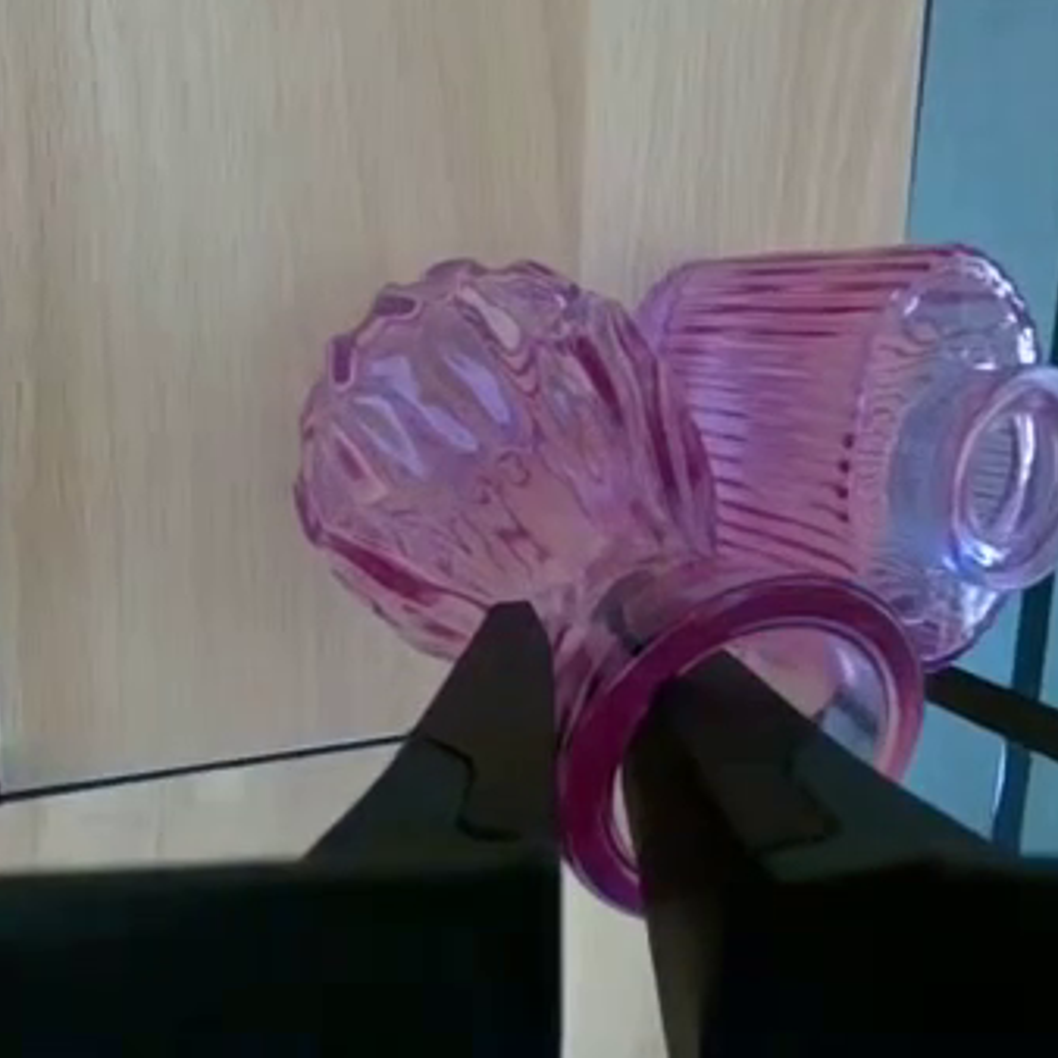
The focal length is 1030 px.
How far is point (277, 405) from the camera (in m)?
0.183
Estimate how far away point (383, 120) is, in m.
0.183
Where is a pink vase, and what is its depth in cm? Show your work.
Position in the image: (899, 446)
Edge pixels: (826, 255), (965, 647)
Size in the image = √((965 - 826)² + (647 - 255)²) = 416 px
True size ≈ 7.0 cm
Distance from the camera = focal length · true size / size in the image = 1030 · 7.0 / 416 = 17.3 cm
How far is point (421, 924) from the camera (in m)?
0.036
